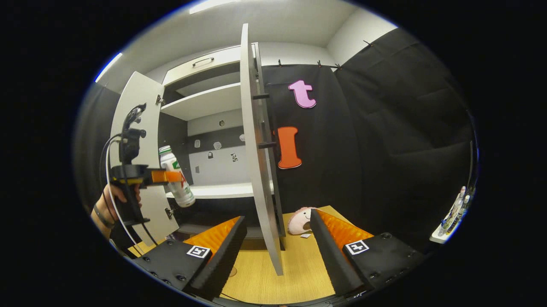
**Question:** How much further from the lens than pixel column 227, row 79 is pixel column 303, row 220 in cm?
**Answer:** 12.4 cm.

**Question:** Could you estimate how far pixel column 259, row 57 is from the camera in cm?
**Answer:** 40.9 cm.

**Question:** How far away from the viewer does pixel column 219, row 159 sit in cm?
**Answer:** 70.3 cm.

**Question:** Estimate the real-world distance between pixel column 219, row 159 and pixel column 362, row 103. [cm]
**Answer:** 97.3 cm.

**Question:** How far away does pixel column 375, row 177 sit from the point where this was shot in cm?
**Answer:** 68.5 cm.

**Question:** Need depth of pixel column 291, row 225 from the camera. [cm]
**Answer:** 68.6 cm.

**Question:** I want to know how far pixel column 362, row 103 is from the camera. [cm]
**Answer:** 70.2 cm.

